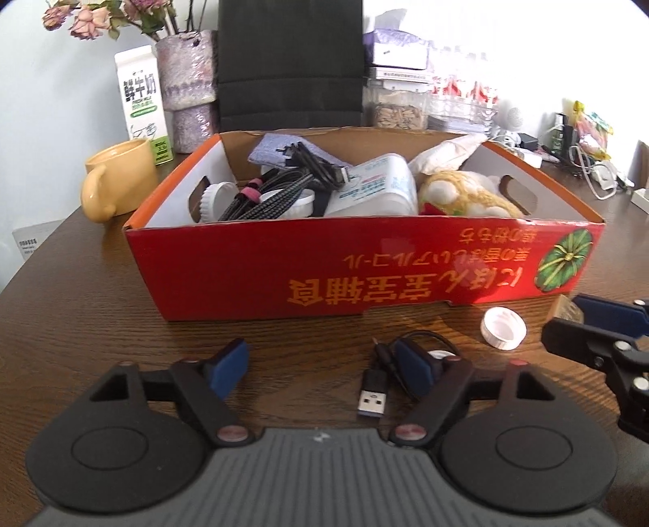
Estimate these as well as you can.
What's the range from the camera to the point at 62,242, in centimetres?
Looks like 27.5 centimetres.

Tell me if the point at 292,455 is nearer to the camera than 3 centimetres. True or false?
false

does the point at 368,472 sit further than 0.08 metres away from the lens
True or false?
false

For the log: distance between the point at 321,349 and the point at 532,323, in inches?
It's about 5.9 inches.

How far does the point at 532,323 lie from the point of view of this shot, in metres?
The point at 532,323 sits about 0.174 metres away.

